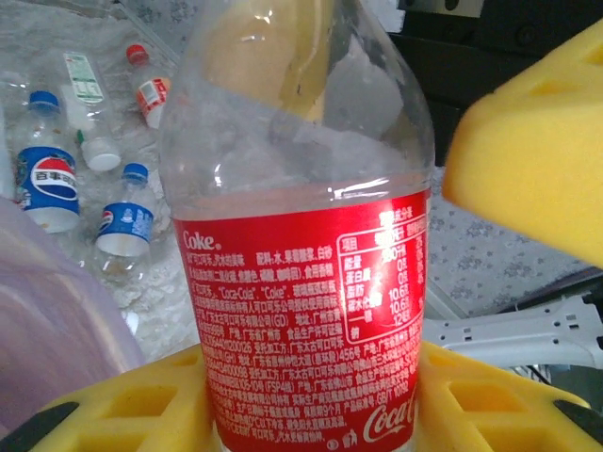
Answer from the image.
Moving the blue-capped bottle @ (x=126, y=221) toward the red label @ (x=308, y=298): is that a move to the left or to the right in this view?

right

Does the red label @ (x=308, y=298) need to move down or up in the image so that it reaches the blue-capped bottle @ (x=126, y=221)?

up

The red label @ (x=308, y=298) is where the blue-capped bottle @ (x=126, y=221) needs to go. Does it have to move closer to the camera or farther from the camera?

closer

